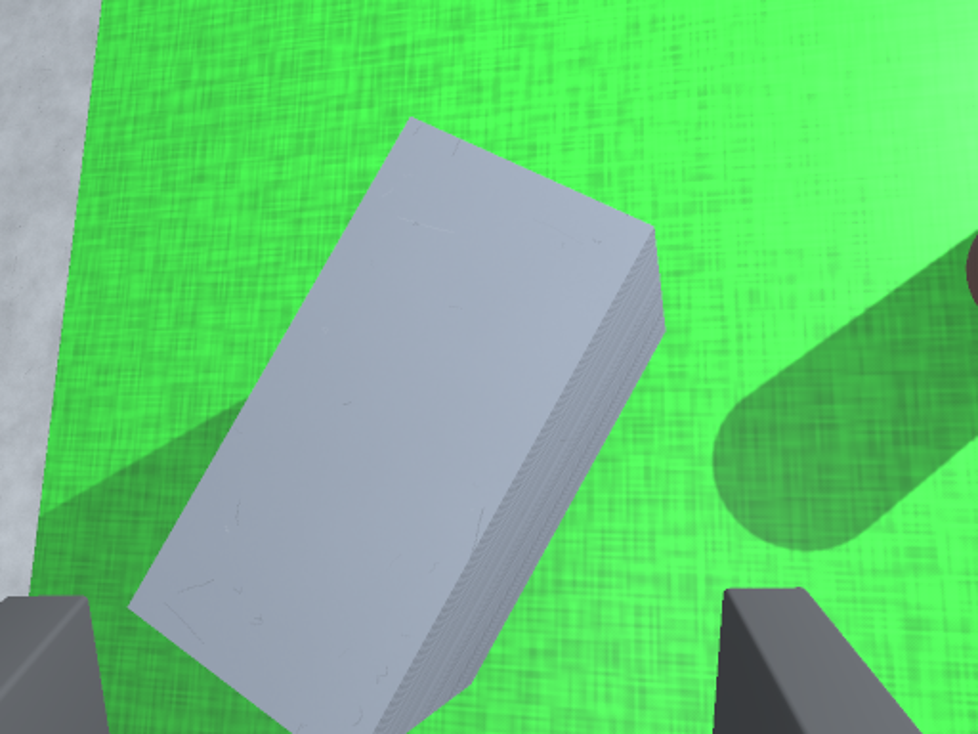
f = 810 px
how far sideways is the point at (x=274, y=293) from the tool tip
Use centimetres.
6.1 cm left
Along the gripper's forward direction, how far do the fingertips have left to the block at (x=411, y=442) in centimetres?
7.3 cm
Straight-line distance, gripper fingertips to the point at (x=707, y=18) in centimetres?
22.6 cm
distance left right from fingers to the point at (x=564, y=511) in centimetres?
3.0 cm right
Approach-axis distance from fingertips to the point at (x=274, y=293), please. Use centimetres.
19.0 cm
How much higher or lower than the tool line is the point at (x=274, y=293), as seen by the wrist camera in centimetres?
0.5 cm up
